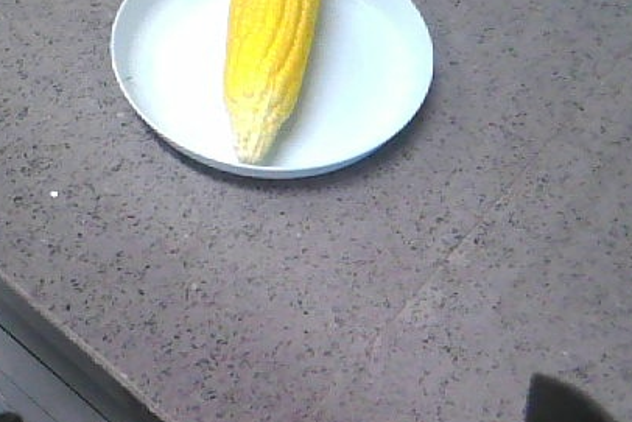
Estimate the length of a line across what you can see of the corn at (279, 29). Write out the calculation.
Actual span ≈ 4.6 cm
Endpoints: (229, 20), (312, 35)
Span in pixels = √((312 - 229)² + (35 - 20)²) = 84 px
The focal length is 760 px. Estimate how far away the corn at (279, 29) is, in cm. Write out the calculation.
Depth = focal length · actual span / span in pixels = 760 · 4.6 / 84 = 41.6 cm
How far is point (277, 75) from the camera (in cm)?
39.9
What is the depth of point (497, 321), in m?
0.379
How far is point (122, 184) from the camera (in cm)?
40.6
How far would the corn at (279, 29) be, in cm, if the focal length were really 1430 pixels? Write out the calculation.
Depth = focal length · actual span / span in pixels = 1430 · 4.6 / 84 = 78.3 cm
